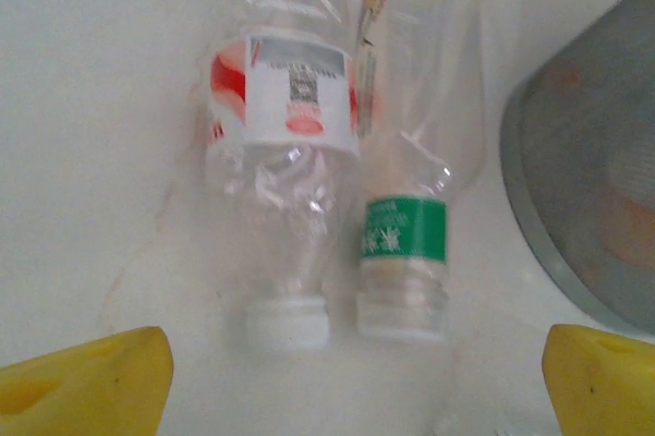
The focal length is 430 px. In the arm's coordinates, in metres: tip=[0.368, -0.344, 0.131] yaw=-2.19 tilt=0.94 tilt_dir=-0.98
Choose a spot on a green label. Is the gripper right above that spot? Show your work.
Green label: pixel (405, 229)
Spot straight below the gripper: (247, 361)
Offset right in the image ≈ 0.052 m
Offset up in the image ≈ 0.052 m
Image right, in the arm's axes = (cos(yaw), sin(yaw)) = (cos(-2.19), sin(-2.19)) = (-0.580, -0.814)
Image up, in the arm's axes = (-sin(yaw), cos(yaw)) = (0.814, -0.580)
Move = offset right × image right + offset up × image up = 0.052 × (-0.580, -0.814) + 0.052 × (0.814, -0.580) = (0.012, -0.072) m
New position = tip + move = (0.368, -0.344) + (0.012, -0.072) = (0.380, -0.416) m
Distance to move = √(0.012² + (-0.072)²) = 0.073 m
Lined up (within 0.02 m)? 0.073 ≥ 0.02, so no
